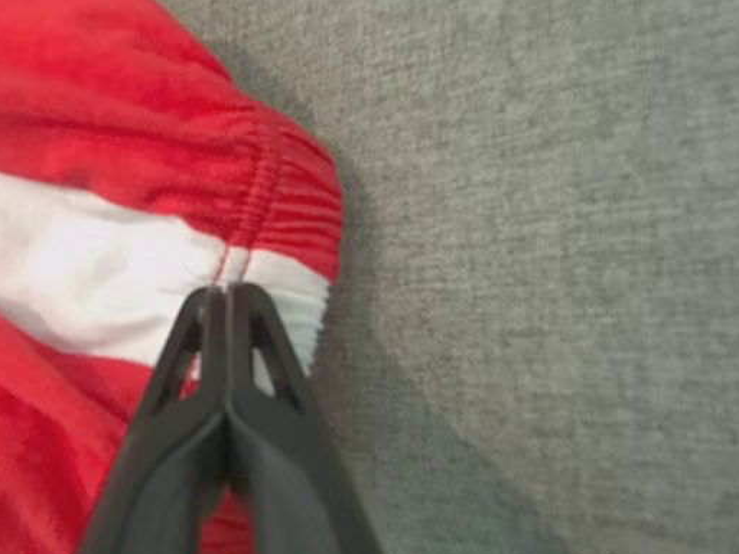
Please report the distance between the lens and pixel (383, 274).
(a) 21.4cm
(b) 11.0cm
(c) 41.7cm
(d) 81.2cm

(b)

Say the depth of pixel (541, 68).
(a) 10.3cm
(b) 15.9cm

(a)

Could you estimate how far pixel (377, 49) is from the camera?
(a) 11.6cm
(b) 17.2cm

(a)

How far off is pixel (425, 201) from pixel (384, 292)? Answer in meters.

0.015m.

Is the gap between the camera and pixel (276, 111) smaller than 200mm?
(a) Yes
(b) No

(a)

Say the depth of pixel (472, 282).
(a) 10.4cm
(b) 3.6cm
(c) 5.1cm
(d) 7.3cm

(a)

